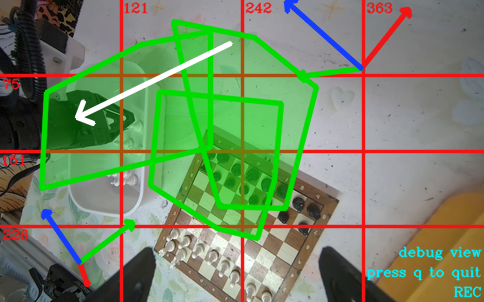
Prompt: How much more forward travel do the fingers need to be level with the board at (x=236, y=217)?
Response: 15.4 centimeters

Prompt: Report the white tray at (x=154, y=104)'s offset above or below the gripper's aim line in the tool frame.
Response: up by 3.4 centimeters

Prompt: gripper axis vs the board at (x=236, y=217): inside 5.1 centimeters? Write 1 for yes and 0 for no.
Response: 0

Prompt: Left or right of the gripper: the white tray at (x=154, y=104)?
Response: left

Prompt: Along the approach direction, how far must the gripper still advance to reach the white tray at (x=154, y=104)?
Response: 24.4 centimeters

